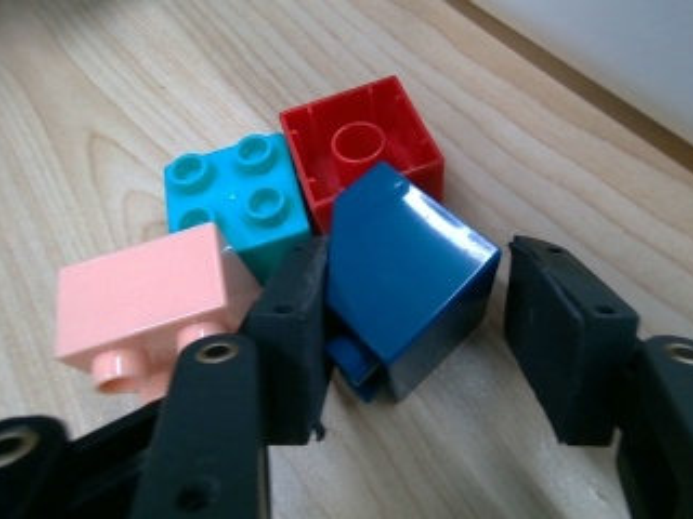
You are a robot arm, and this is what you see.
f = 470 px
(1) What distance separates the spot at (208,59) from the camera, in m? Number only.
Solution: 0.170
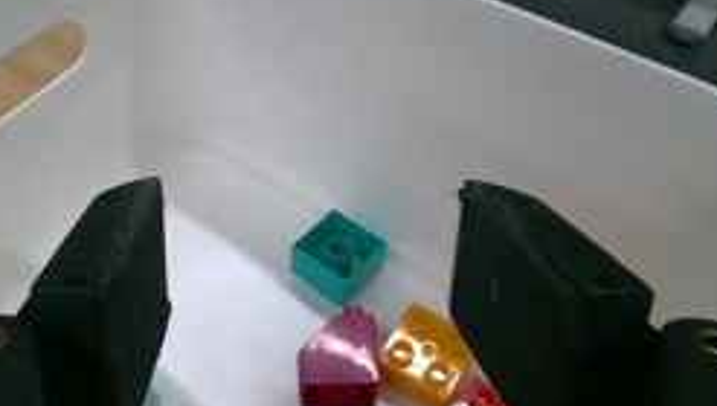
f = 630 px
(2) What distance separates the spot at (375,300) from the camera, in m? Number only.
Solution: 0.294
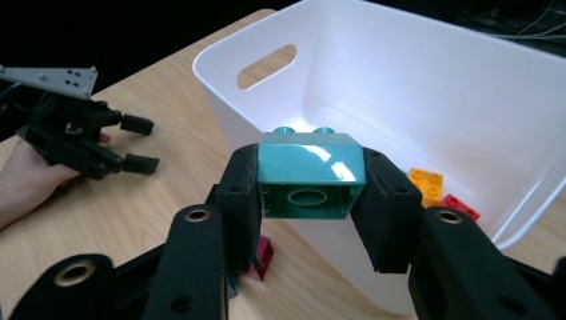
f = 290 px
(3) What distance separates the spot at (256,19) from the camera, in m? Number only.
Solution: 0.618
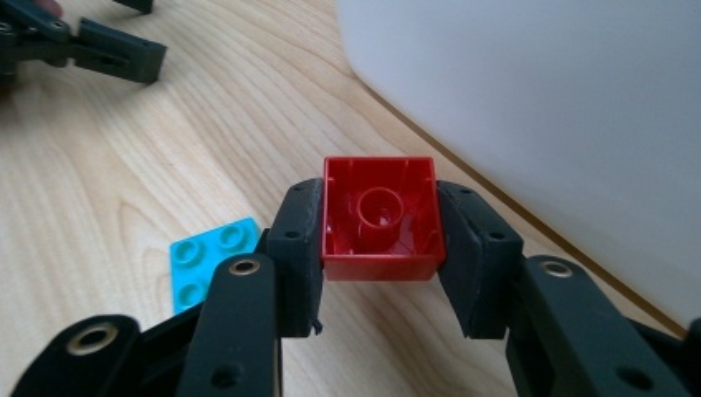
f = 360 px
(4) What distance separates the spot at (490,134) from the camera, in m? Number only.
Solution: 0.121
